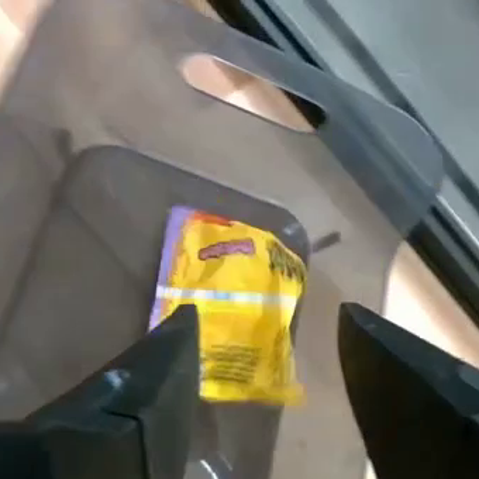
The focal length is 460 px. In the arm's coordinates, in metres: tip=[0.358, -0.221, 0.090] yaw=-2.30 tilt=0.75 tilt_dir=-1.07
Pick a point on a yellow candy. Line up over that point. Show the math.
Yellow candy: pixel (233, 305)
Going straight down, the gripper lands at: (196, 365)
Error right in the picture ~ 0.010 m
Error up in the picture ~ 0.022 m
Picture right, in the arm's axes = (cos(yaw), sin(yaw)) = (cos(-2.30), sin(-2.30)) = (-0.666, -0.746)
Picture up, in the arm's axes = (-sin(yaw), cos(yaw)) = (0.746, -0.666)
Move = error right * picture right + error up * picture up = 0.010 * (-0.666, -0.746) + 0.022 * (0.746, -0.666) = (0.010, -0.022) m
Target = tip + move = (0.358, -0.221) + (0.010, -0.022) = (0.368, -0.243) m
Distance to move = sqrt(0.010**2 + (-0.022)**2) = 0.024 m
Lined up to begin with (within 0.02 m)? 0.024 >= 0.02, so no
